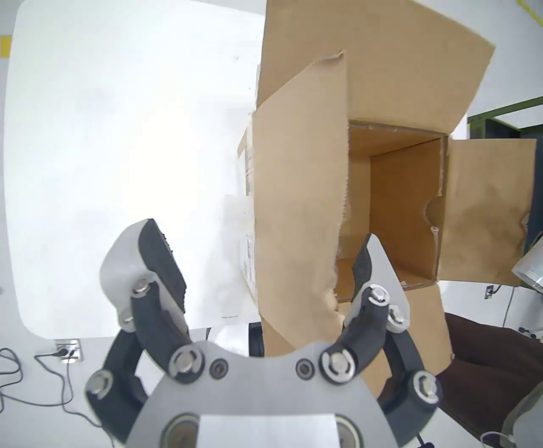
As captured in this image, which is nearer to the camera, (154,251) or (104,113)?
(154,251)

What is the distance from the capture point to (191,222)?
360mm

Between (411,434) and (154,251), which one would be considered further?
(154,251)

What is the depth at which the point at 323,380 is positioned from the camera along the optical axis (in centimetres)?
5.4

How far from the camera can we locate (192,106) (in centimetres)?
34.4

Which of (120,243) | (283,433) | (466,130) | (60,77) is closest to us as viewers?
(283,433)

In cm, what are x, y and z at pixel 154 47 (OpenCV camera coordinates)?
(-18.3, -30.1, 31.7)

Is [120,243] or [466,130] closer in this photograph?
[120,243]

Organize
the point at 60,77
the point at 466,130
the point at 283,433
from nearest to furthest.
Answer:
the point at 283,433
the point at 60,77
the point at 466,130

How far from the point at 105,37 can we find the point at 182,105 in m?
0.160

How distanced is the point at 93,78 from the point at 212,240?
32.8cm

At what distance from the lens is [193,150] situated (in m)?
0.351

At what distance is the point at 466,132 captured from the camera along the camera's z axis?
0.513 meters

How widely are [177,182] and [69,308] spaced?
0.282 meters

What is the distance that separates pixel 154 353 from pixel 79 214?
37.1 cm

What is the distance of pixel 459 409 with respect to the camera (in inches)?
22.16

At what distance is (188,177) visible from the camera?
13.87 inches

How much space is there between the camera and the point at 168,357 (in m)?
0.060

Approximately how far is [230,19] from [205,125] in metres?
0.201

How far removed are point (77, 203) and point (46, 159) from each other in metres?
0.083

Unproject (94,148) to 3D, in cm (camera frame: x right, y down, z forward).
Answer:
(-27.2, -12.6, 31.1)

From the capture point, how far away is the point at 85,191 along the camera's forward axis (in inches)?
12.32

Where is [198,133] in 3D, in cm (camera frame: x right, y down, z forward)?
(-11.3, -16.3, 35.0)
